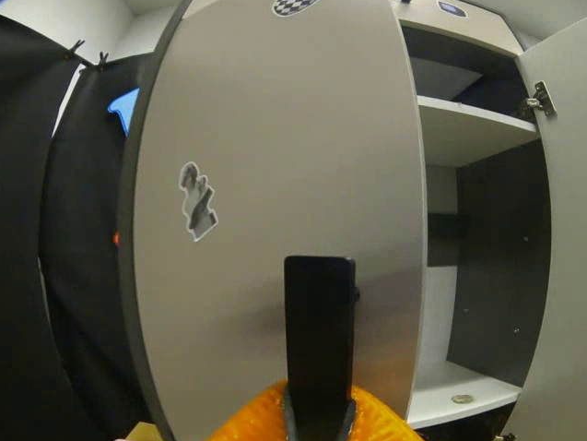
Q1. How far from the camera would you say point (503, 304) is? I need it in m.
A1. about 0.351 m

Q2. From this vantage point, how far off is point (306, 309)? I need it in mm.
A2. about 121 mm

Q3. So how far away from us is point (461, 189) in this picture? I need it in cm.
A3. about 51.5 cm

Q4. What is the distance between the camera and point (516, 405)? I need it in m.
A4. about 0.242 m

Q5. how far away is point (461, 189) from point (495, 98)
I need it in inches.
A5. about 8.8 in

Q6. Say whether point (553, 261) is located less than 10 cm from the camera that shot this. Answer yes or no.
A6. no

